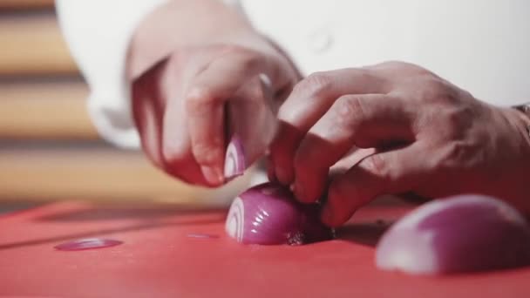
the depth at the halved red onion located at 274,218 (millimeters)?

It's about 692 mm away.

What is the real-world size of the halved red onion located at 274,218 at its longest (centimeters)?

That's around 6.3 cm.

